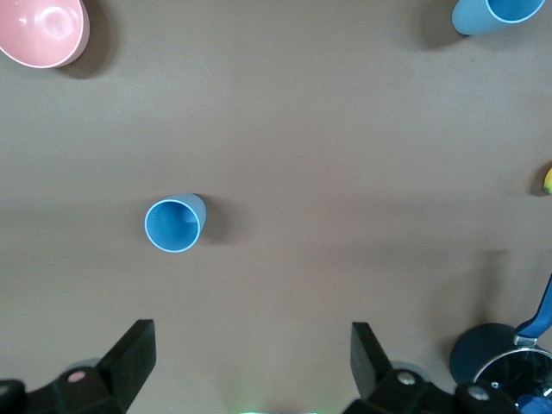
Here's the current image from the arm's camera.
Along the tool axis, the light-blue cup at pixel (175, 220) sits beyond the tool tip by 39.2 cm.
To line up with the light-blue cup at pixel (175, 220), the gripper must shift left.
